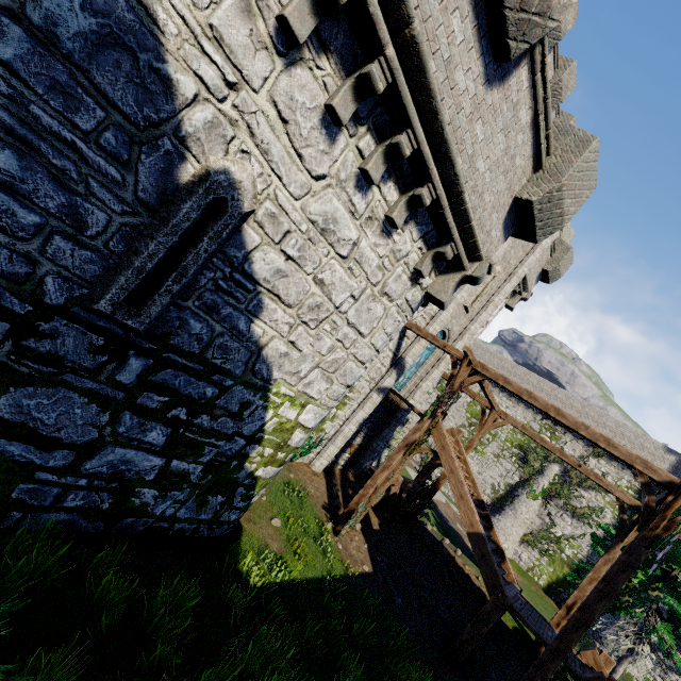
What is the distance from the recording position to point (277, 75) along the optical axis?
4.04 m

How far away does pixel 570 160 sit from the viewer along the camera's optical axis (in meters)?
6.91

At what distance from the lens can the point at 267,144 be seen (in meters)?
4.34

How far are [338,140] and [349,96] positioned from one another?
541mm

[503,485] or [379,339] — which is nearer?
[379,339]

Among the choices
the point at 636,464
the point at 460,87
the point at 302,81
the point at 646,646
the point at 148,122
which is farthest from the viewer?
the point at 646,646

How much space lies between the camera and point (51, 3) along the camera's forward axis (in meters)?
2.85

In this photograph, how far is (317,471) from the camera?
49.5 ft

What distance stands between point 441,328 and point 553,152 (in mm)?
8971

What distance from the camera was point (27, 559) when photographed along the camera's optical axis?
4.39 metres

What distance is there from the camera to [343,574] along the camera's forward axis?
9938 millimetres

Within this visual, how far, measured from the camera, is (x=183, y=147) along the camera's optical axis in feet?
12.6

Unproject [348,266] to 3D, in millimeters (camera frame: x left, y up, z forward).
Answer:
(-142, 1317, 6062)

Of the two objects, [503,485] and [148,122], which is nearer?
[148,122]

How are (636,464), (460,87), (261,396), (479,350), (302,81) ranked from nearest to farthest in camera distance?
1. (302,81)
2. (460,87)
3. (261,396)
4. (636,464)
5. (479,350)

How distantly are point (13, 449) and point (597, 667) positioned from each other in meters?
16.1

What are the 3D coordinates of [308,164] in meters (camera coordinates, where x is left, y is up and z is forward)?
(0.45, 2.46, 4.77)

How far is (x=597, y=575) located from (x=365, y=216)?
15376 mm

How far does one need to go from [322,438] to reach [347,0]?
46.0 feet

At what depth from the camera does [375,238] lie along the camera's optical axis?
612cm

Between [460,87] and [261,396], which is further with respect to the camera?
[261,396]

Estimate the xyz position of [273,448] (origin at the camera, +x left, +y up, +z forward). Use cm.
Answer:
(141, -229, 721)

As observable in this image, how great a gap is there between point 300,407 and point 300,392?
405 mm
